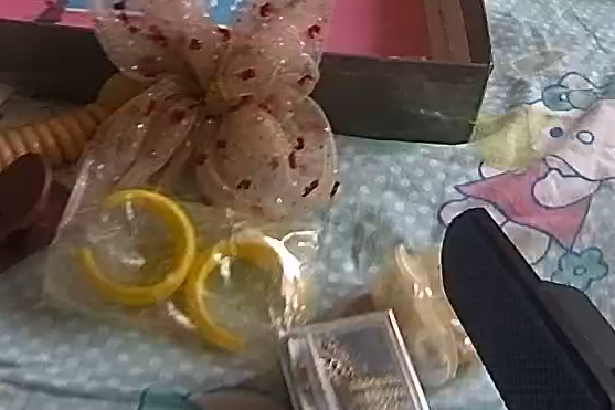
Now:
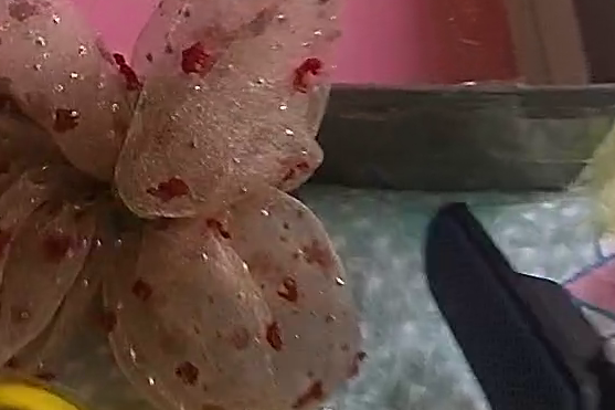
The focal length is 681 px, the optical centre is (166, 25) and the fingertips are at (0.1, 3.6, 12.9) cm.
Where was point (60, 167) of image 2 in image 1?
[184, 77]
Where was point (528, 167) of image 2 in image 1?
[432, 119]
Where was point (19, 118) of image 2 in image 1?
[165, 49]
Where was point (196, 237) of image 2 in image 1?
[253, 113]
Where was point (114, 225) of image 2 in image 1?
[206, 116]
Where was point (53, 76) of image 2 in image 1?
[190, 23]
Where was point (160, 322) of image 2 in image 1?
[230, 157]
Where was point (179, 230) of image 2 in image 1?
[244, 109]
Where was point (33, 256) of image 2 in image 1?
[164, 121]
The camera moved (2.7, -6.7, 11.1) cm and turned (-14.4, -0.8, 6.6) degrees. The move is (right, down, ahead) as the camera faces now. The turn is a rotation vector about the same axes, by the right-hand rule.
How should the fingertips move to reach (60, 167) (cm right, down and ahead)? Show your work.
In image 1: (184, 77)
Lens distortion: small
With the camera's turn undone = (184, 77) rotated by (14.4, 0.8, -6.6) degrees = (190, -98)
Shift in y = -98 - 167 = -265 px
Pixels from centre = -98 - 25 = -123 px
Depth = (focal length · move down - pixels from centre · move ahead) / shift = (681 · (-6.7) - (-123) · 11.1) / (-265) = (-4562.7 - (-1365.3)) / (-265) = -3197.4 / (-265) = 12.1 cm
Right of the camera = (x - centre x) · depth / focal length = (60 - 166) · 12.1 / 681 = -1.9 cm
Down from the camera = (y - centre y) · depth / focal length = (167 - 25) · 12.1 / 681 = 2.5 cm
From the fingertips = (right, down, depth) - fingertips = (-1.9, 2.5, 12.1) - (0.1, 3.6, 12.9) = (-2.0, -1.1, -0.8) cm
Between the fingers? maybe
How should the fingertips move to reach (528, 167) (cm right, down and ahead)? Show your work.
In image 1: (432, 119)
Lens distortion: noticeable, but triangulation still works here
With the camera's turn undone = (432, 119) rotated by (14.4, 0.8, -6.6) degrees = (443, -85)
Shift in y = -85 - 167 = -252 px
Pixels from centre = -85 - 25 = -110 px
Depth = (focal length · move down - pixels from centre · move ahead) / shift = (681 · (-6.7) - (-110) · 11.1) / (-252) = (-4562.7 - (-1221)) / (-252) = -3341.7 / (-252) = 13.3 cm
Right of the camera ≈ 8.0 cm
Down from the camera ≈ 3.1 cm
From the fingertips = (right, down, depth) - fingertips = (8.0, 3.1, 13.3) - (0.1, 3.6, 12.9) = (7.9, -0.5, 0.4) cm
Between the fingers? no
